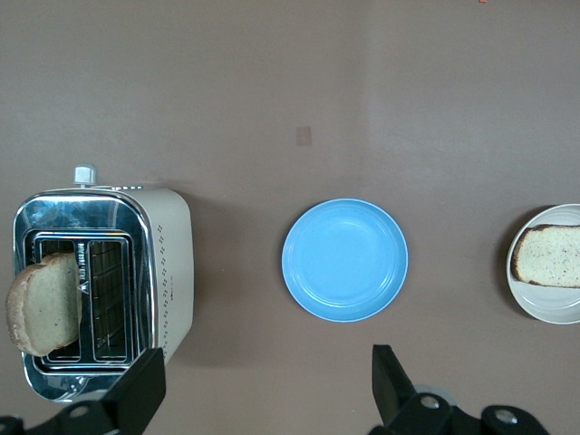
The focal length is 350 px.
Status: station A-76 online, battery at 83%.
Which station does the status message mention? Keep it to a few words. Station A-76
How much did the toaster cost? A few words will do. Can't tell from the photo.
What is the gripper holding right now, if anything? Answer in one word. Nothing
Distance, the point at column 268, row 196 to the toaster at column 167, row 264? roughly 7.8 inches
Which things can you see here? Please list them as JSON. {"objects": ["toaster", "bread slice", "blue plate", "white plate", "bread slice", "gripper"]}
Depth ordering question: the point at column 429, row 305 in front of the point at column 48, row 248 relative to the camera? no
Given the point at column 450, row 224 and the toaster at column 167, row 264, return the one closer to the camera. the toaster at column 167, row 264
